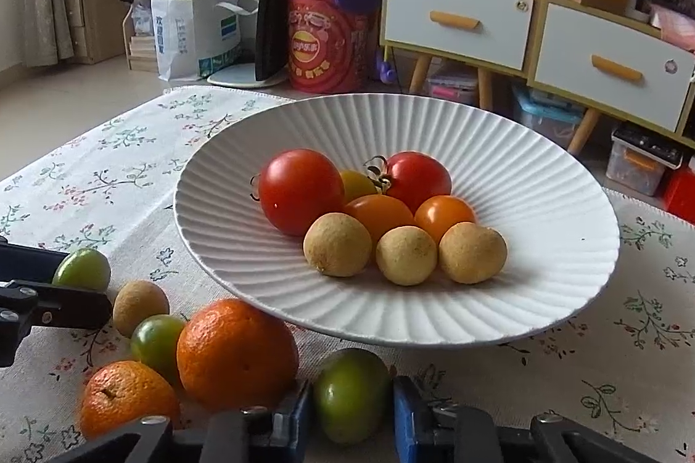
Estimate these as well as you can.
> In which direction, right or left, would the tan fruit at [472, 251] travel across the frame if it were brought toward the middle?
left
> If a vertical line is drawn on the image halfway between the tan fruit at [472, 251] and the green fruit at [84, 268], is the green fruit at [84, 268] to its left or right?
left
